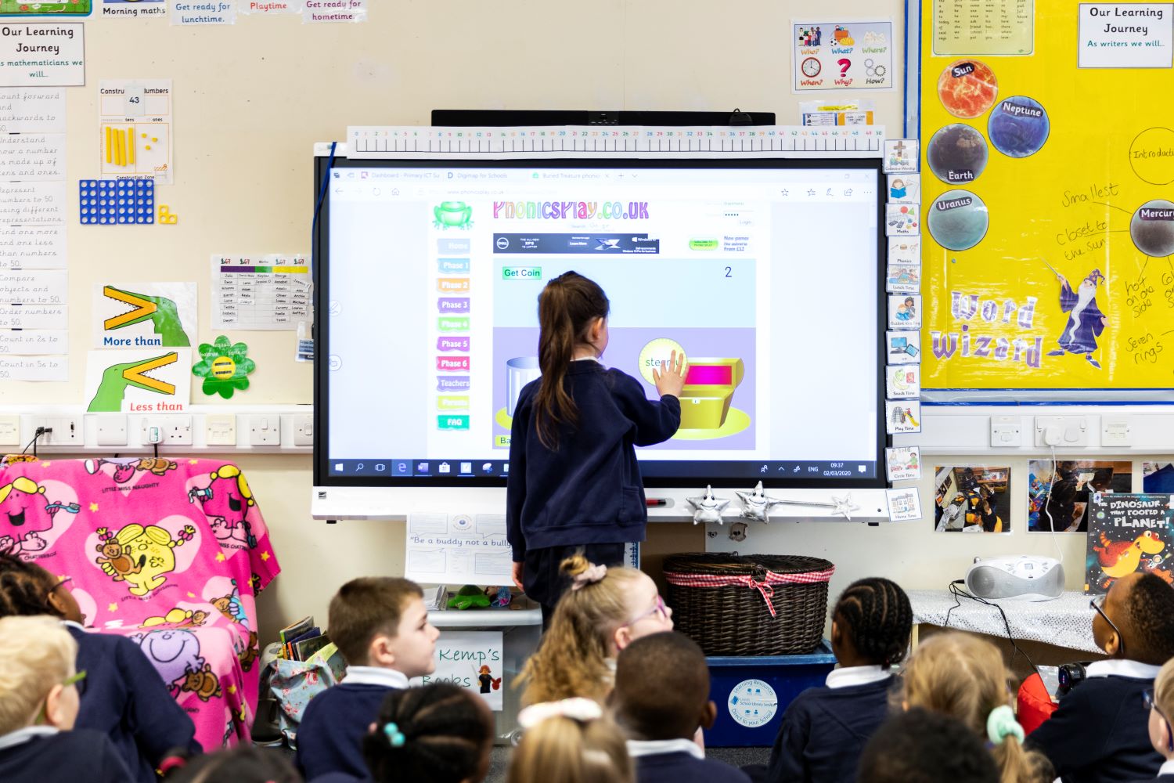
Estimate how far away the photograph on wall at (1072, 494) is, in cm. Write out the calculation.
Edges: (1028, 490), (1131, 490)
Physical span ≈ 30.7 cm
Apparent span = 1131 − 1028 = 103 px
Focal length ≈ 1030 px
Depth = focal length × physical span ÷ apparent span = 1030 × 30.7 ÷ 103 = 307.0 cm
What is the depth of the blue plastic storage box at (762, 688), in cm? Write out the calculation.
Edges: (707, 662), (835, 662)
Physical span ≈ 34.0 cm
Apparent span = 835 − 707 = 128 px
Depth = focal length × physical span ÷ apparent span = 1030 × 34.0 ÷ 128 = 273.6 cm
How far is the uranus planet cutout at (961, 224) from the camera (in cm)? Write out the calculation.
Edges: (956, 189), (956, 251)
Physical span ≈ 18.2 cm
Apparent span = 251 − 189 = 62 px
Depth = focal length × physical span ÷ apparent span = 1030 × 18.2 ÷ 62 = 302.4 cm
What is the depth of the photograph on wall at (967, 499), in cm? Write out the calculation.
Edges: (934, 499), (1010, 499)
Physical span ≈ 22.5 cm
Apparent span = 1010 − 934 = 76 px
Depth = focal length × physical span ÷ apparent span = 1030 × 22.5 ÷ 76 = 304.9 cm
